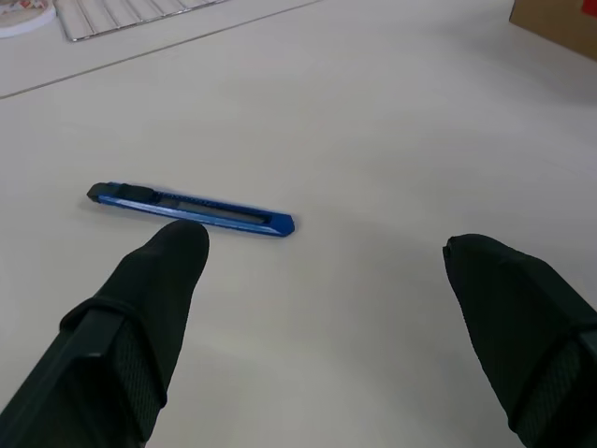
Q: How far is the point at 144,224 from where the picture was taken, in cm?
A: Around 20 cm.
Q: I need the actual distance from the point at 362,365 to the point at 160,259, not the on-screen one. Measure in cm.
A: 10 cm
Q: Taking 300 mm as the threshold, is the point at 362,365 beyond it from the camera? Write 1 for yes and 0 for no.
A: 0
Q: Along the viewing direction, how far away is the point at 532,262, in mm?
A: 75 mm or so.
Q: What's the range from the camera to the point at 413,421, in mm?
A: Around 123 mm.
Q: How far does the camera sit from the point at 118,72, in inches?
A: I'd estimate 13 in.
